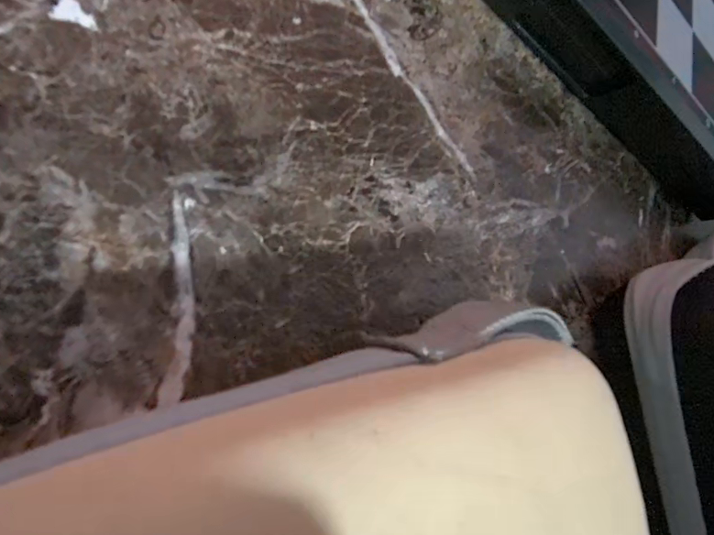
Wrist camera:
Question: Which is the closer of the two, the surface at x=137, y=331 or the surface at x=348, y=72?
Options: the surface at x=137, y=331 | the surface at x=348, y=72
Answer: the surface at x=137, y=331

Question: Is the surface at x=348, y=261 in front of the surface at x=568, y=228, as seen from the camera?
Options: Yes | No
Answer: Yes

Question: Need the farther of the surface at x=552, y=167 and the surface at x=518, y=394 from the camera.
Options: the surface at x=552, y=167 | the surface at x=518, y=394
Answer: the surface at x=552, y=167

Question: Where along the depth axis is the surface at x=697, y=498, counting from the camera?
Options: 8.5 inches | 4.5 inches | 16.0 inches
Answer: 8.5 inches

Question: How far from the surface at x=518, y=394 is the surface at x=697, y=498?
Options: 15.4 inches | 4.9 inches | 8.7 inches
Answer: 4.9 inches

